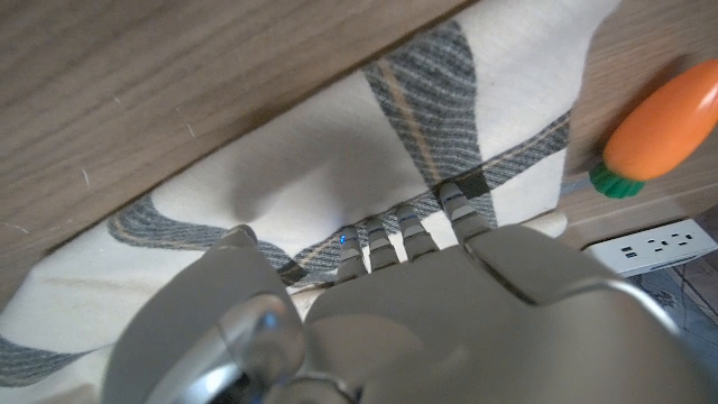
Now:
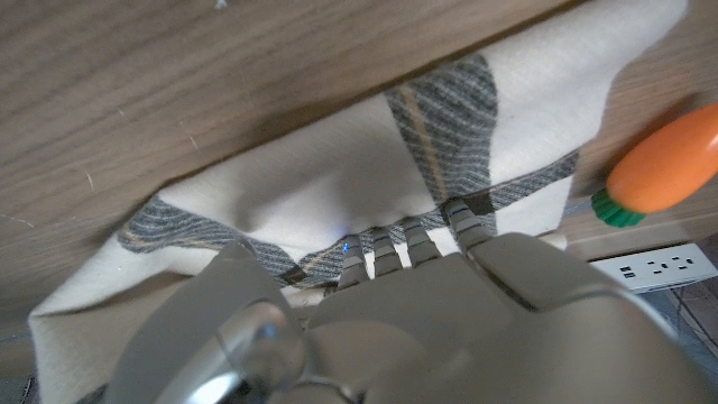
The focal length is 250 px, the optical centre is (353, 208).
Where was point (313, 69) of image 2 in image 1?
[309, 43]
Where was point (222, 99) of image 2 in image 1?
[219, 80]
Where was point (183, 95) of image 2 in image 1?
[179, 78]
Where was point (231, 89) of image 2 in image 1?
[227, 69]
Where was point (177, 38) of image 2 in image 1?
[172, 16]
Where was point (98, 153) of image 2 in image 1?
[93, 146]
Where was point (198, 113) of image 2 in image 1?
[194, 98]
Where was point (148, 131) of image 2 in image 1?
[145, 120]
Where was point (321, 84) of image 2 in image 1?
[317, 60]
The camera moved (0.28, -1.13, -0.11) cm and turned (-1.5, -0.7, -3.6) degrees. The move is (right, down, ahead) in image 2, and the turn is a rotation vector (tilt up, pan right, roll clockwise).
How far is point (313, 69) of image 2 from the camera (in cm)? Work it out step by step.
Match in image 1: (309, 43)
Lens distortion: small, but non-square pixels can throw off triangulation
Depth by eye: about 8.7 cm
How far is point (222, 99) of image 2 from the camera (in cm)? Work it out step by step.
Match in image 1: (219, 80)
Lens distortion: small, but non-square pixels can throw off triangulation
Depth by eye: about 9.1 cm
